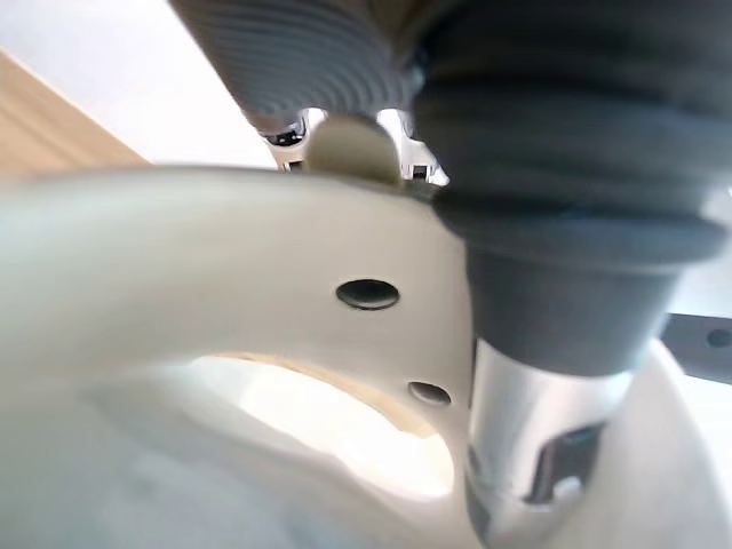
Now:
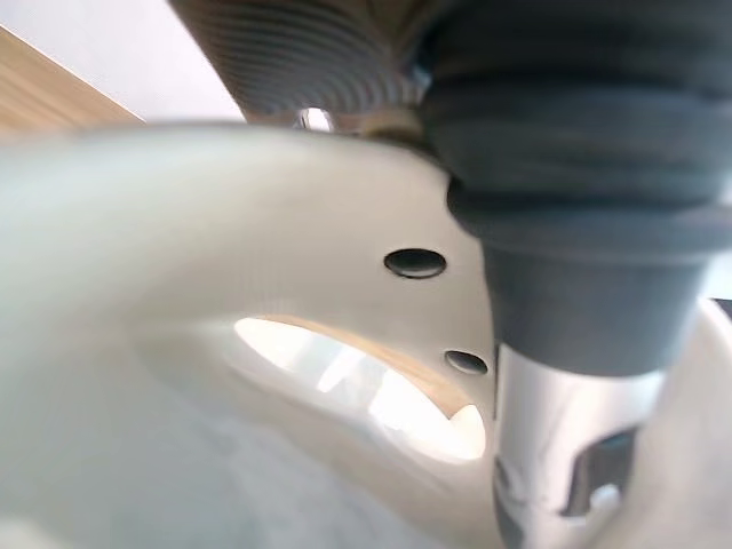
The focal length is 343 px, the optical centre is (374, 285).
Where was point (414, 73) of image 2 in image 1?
on the gripper
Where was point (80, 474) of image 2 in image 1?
out of view
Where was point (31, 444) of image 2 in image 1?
out of view
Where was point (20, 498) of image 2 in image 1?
out of view
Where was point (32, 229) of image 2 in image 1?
out of view
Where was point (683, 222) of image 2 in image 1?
moved
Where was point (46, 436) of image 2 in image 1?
out of view
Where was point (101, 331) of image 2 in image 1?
out of view
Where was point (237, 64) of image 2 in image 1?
on the gripper
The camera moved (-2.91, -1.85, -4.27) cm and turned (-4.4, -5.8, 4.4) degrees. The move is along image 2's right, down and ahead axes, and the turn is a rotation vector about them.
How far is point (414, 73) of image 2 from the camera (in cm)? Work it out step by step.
Same point in image 1: it moves with the camera, so can't triangulate
Depth ≈ 6.2 cm
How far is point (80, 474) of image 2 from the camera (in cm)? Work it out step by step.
Same point in image 1: out of view, so can't triangulate
Depth ≈ 12.8 cm
